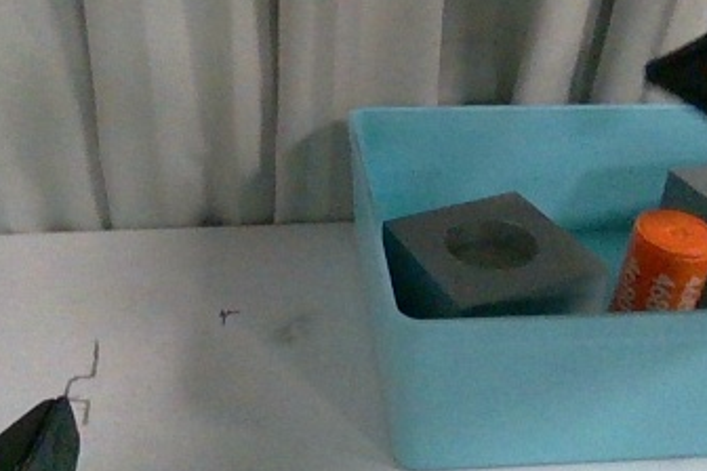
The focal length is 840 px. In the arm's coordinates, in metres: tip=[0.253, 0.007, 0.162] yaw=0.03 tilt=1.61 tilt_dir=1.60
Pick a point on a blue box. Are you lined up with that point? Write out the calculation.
Blue box: at (485, 392)
Where the gripper would land if lowered straight down: below the picture
Error right in the picture ≈ 0.075 m
Error up in the picture ≈ 0.237 m
Picture right, in the arm's axes = (cos(yaw), sin(yaw)) = (cos(0.03), sin(0.03)) = (1.000, 0.030)
Picture up, in the arm's axes = (-sin(yaw), cos(yaw)) = (-0.030, 1.000)
Move = error right * picture right + error up * picture up = 0.075 * (1.000, 0.030) + 0.237 * (-0.030, 1.000) = (0.068, 0.239) m
Target = tip + move = (0.253, 0.007) + (0.068, 0.239) = (0.321, 0.246) m
Length of the move = sqrt(0.068^2 + 0.239^2) = 0.248 m
Lined up (within 0.02 m)? 0.248 >= 0.02, so no
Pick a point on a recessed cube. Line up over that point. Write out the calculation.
Recessed cube: at (489, 255)
Where the gripper would land if lowered straight down: below the picture
Error right in the picture ≈ 0.091 m
Error up in the picture ≈ 0.333 m
Picture right, in the arm's axes = (cos(yaw), sin(yaw)) = (cos(0.03), sin(0.03)) = (1.000, 0.030)
Picture up, in the arm's axes = (-sin(yaw), cos(yaw)) = (-0.030, 1.000)
Move = error right * picture right + error up * picture up = 0.091 * (1.000, 0.030) + 0.333 * (-0.030, 1.000) = (0.081, 0.336) m
Target = tip + move = (0.253, 0.007) + (0.081, 0.336) = (0.334, 0.343) m
Length of the move = sqrt(0.081^2 + 0.336^2) = 0.346 m
Lined up to begin with (within 0.02 m)? 0.346 >= 0.02, so no
